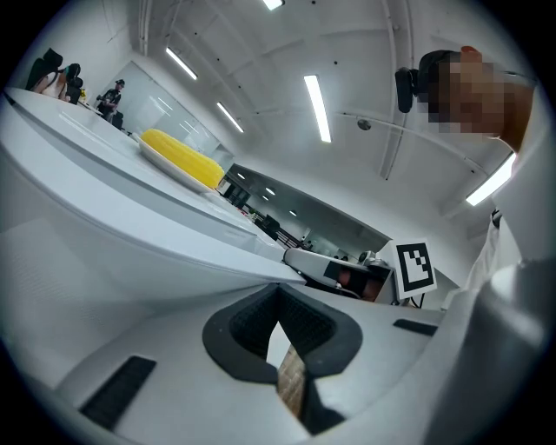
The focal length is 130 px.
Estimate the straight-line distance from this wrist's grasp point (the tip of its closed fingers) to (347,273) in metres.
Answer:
0.08

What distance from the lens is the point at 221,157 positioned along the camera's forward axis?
4.84 meters

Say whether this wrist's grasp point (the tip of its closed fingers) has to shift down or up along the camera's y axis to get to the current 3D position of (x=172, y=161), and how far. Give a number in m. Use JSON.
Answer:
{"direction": "up", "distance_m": 0.136}

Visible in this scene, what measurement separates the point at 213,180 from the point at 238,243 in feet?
0.36

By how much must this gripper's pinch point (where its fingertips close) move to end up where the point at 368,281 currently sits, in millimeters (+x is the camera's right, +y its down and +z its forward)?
(103, 20, 21)

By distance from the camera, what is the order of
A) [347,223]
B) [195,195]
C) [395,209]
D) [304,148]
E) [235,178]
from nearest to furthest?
[195,195], [395,209], [304,148], [347,223], [235,178]

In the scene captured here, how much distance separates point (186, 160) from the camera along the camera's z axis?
0.16m

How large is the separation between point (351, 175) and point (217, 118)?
15.957 ft

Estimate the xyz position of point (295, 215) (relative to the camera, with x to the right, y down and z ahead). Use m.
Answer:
(0.728, -0.205, 4.993)

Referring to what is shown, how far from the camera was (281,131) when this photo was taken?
12.514 ft

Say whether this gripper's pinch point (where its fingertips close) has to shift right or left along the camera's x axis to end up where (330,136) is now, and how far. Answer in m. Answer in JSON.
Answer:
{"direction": "right", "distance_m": 0.920}

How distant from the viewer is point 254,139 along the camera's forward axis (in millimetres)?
5022

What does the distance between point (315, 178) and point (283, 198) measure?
2136 millimetres

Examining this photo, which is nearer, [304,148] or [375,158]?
[375,158]

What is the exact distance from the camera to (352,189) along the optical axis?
112.63 inches

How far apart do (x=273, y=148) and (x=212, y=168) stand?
483.3 centimetres

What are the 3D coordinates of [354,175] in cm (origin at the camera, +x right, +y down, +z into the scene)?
(192.4, -111.9, 286.6)

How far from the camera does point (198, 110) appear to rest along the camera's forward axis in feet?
10.61

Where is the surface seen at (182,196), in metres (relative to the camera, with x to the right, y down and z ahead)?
(-0.097, -0.024, 0.118)

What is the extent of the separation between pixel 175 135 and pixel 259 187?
3812 millimetres

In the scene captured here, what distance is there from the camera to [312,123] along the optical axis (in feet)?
9.23

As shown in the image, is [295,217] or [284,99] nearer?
[284,99]

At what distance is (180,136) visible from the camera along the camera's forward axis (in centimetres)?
329.7

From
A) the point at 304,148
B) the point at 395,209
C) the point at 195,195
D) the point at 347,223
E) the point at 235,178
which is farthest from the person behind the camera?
the point at 235,178

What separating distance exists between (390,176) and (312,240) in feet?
10.66

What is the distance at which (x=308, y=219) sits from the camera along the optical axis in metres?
4.81

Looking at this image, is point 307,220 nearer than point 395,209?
No
